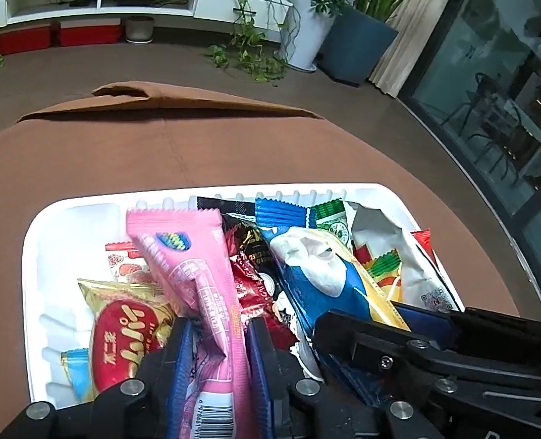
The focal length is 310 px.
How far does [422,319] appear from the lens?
123mm

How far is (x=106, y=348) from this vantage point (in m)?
0.092

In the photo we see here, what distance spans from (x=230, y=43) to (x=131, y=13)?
554 millimetres

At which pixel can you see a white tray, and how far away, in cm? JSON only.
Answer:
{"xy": [37, 279], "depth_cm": 10.5}

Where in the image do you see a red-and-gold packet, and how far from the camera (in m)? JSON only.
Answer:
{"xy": [122, 334], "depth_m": 0.098}

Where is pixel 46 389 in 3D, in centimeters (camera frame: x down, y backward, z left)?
(6.1, -7.7, 7.8)

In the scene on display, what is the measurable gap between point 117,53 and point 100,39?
0.594 ft

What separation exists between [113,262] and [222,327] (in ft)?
0.241

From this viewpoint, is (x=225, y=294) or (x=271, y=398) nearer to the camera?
(x=271, y=398)

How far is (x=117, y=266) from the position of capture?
13.5 centimetres

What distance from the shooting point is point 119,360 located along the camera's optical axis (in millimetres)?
90

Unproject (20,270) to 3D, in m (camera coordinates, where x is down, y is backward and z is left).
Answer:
(0.024, -0.120, 0.127)

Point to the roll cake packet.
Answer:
(324,274)

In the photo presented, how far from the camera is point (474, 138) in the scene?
6.662 ft

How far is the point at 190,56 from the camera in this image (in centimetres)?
143.6

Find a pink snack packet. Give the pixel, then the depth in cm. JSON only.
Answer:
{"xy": [188, 274], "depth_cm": 10.2}

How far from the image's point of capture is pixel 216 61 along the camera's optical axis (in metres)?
1.447

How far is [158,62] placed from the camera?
4.237 ft

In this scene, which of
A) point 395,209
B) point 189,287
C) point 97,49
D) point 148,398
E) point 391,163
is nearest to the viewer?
point 148,398

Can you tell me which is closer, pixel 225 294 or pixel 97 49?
pixel 225 294

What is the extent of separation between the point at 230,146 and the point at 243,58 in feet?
4.845
